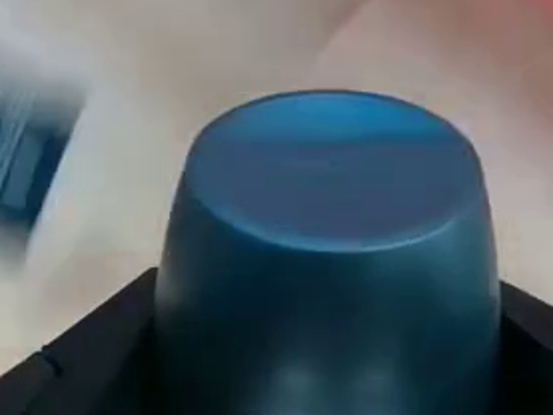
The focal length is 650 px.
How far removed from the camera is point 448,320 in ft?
0.243

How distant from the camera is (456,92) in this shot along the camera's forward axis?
0.199 meters

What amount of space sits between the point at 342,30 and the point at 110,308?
0.134 meters

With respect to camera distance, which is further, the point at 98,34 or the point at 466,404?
the point at 98,34

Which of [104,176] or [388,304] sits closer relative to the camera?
[388,304]

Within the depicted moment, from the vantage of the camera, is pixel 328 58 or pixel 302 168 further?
pixel 328 58

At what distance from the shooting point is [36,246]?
0.648ft

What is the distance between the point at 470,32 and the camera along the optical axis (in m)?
0.197

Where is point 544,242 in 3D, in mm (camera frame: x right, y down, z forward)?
(84, 11, 205)

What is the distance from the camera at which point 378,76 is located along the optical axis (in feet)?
0.649

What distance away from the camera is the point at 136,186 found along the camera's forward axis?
197 mm

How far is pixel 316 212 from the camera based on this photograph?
0.239ft

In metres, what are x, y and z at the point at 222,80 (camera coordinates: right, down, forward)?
(-0.016, -0.038, 0.195)

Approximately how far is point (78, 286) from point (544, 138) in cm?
15.1

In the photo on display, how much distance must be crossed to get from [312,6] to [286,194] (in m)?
0.133

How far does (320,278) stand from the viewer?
0.228 ft

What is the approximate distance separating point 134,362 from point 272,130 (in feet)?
0.108

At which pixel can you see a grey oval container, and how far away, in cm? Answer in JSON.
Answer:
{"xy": [324, 276], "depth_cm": 6.9}
